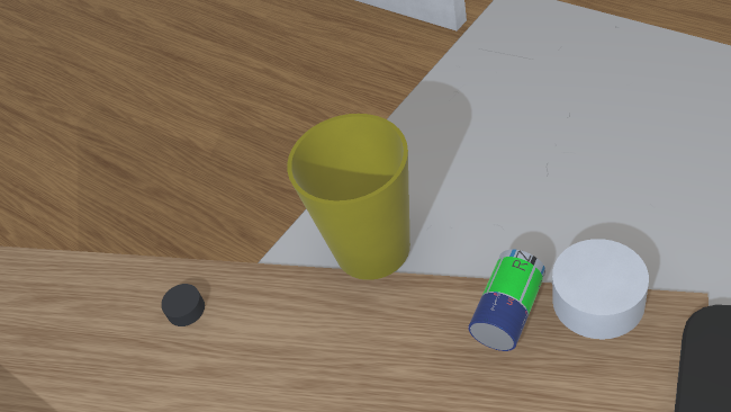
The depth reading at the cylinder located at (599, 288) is 53 centimetres.
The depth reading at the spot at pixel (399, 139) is 55 centimetres.
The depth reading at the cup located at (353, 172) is 60 centimetres.
